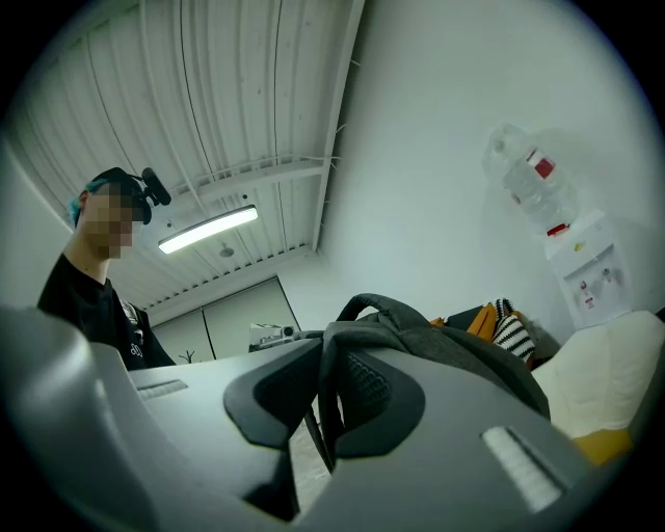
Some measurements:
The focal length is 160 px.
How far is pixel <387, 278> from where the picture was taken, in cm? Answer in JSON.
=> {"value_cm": 173.7}
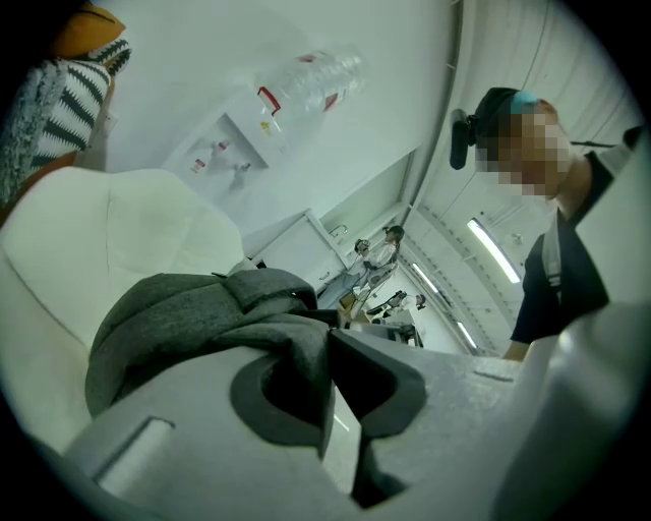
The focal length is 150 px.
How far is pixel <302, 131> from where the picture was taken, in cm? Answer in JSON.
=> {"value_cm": 72.3}
